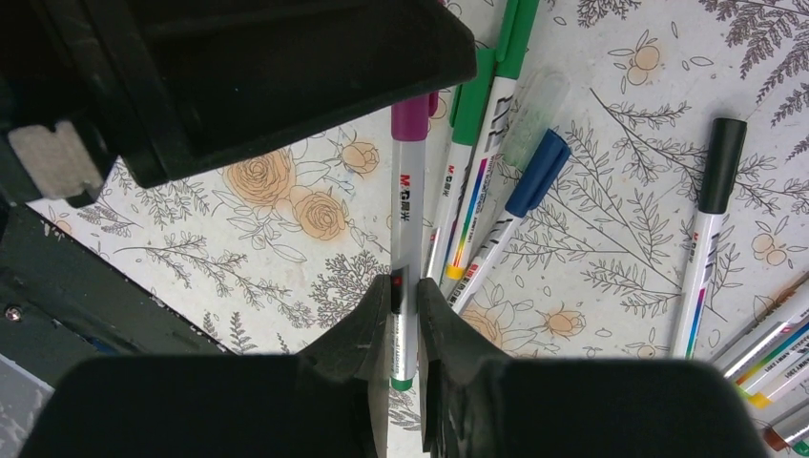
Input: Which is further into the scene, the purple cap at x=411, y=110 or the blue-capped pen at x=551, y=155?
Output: the blue-capped pen
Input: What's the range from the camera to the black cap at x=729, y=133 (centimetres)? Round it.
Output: ~17 centimetres
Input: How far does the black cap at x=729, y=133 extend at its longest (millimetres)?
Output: ~40 millimetres
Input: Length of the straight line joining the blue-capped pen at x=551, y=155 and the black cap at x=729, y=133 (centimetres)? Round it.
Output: ~7 centimetres
